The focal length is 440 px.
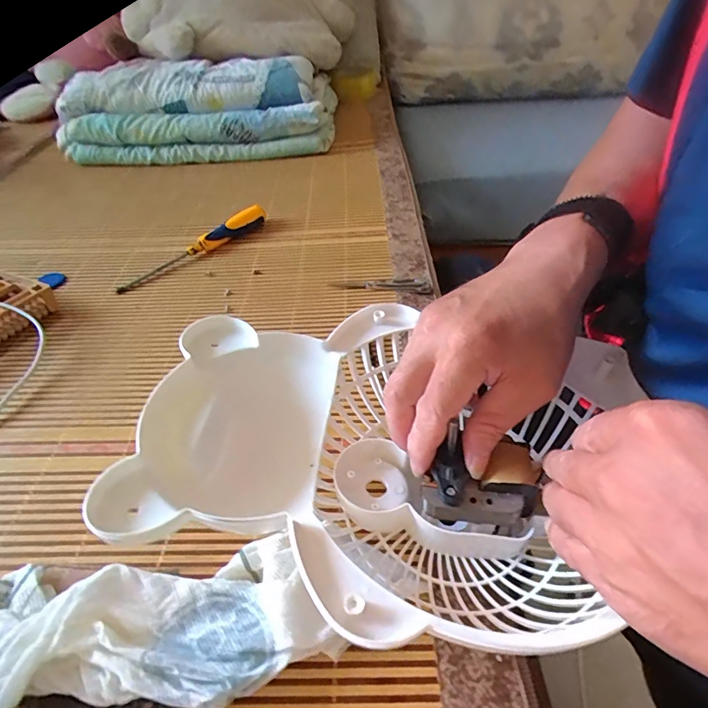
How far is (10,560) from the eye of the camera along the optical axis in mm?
293

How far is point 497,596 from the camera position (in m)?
0.268

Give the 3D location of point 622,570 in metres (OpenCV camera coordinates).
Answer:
(0.103, 0.083, 0.168)

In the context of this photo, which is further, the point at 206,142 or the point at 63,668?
the point at 206,142

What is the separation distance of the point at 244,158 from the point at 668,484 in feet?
2.677

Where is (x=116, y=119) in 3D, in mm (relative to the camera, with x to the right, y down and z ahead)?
(-417, -413, 771)

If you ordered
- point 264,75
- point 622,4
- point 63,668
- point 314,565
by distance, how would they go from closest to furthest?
point 314,565 < point 63,668 < point 264,75 < point 622,4

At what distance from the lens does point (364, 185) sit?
2.342 feet

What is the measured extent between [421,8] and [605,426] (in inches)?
50.75

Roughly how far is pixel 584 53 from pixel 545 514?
1.330 metres

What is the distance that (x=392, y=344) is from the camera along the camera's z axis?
13.46 inches

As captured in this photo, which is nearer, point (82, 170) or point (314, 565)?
point (314, 565)

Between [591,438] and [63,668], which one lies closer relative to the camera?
[591,438]

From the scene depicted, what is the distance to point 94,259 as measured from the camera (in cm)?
59.4

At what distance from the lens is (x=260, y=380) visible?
32.4cm

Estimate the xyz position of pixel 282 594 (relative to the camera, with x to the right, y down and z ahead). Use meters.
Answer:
(-0.041, 0.138, 0.252)

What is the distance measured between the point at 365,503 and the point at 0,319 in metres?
0.426

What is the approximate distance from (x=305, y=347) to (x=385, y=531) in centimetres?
14.1

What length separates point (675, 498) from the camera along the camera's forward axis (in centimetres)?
15.4

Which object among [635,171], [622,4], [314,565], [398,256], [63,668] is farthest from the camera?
[622,4]

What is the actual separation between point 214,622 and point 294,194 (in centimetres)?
72.9

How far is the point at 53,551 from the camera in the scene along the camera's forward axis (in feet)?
0.974

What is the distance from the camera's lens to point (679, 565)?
150 mm
